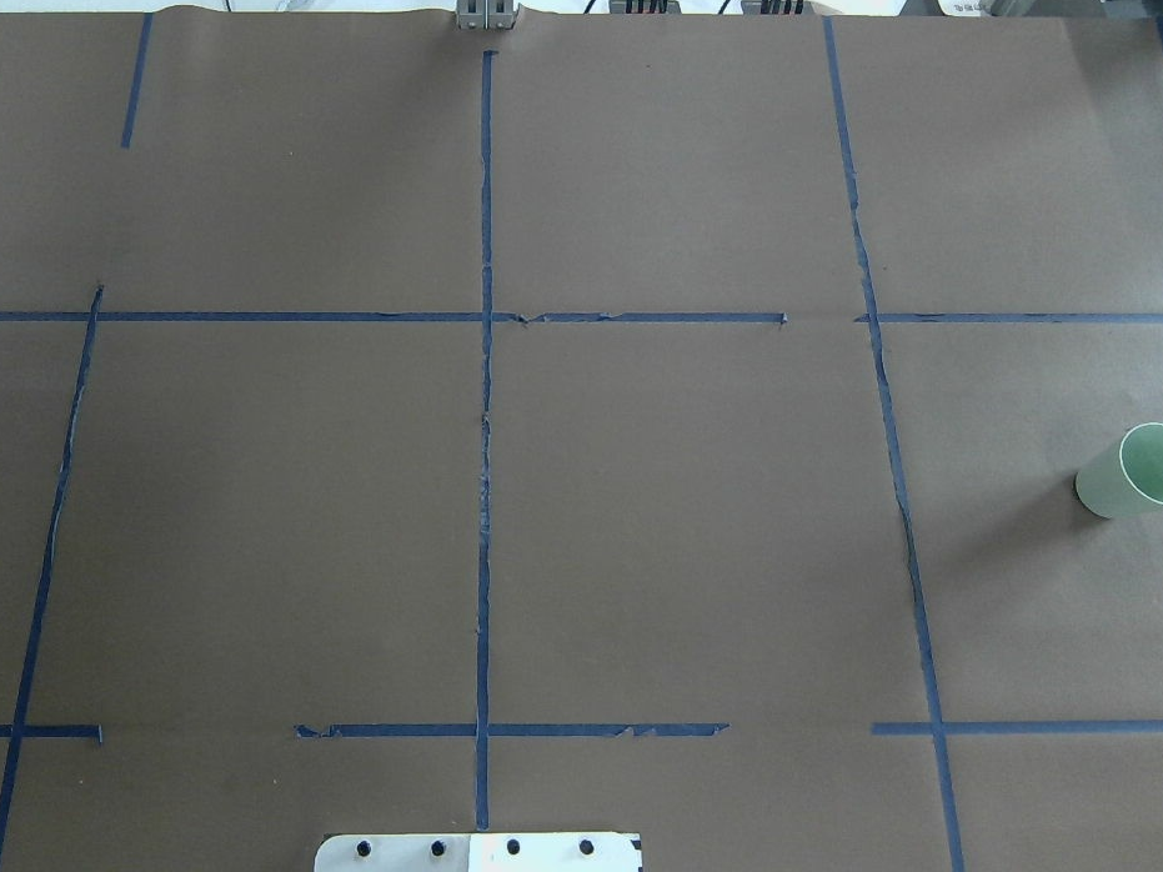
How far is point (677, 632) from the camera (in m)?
0.786
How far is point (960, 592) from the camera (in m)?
0.801
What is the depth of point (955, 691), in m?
0.770
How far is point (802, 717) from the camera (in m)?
0.762
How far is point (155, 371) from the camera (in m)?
0.870
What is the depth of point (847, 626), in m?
0.791
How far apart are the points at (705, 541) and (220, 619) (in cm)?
45.4
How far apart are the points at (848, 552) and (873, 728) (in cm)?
15.7
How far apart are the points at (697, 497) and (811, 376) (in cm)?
18.0
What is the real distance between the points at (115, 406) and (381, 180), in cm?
36.6
